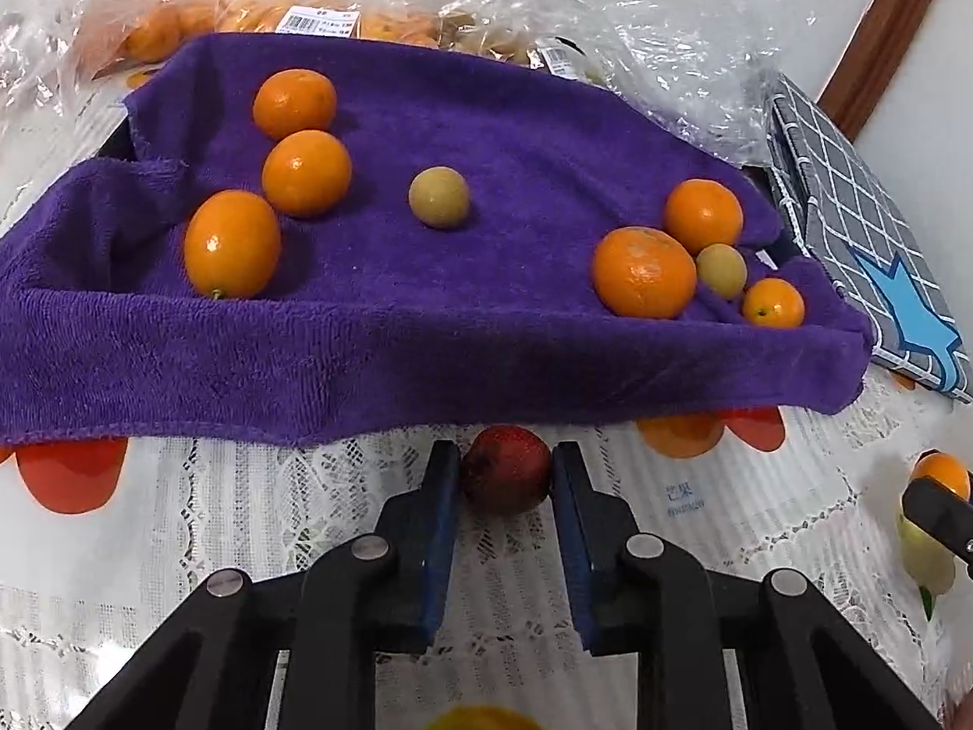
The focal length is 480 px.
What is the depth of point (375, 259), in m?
0.17
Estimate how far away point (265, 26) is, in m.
0.25
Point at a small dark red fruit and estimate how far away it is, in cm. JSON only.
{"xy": [505, 469], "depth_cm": 11.3}
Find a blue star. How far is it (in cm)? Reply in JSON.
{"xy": [912, 325], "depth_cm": 27.4}
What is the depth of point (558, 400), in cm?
14.1
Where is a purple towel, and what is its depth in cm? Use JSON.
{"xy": [384, 322], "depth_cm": 10.9}
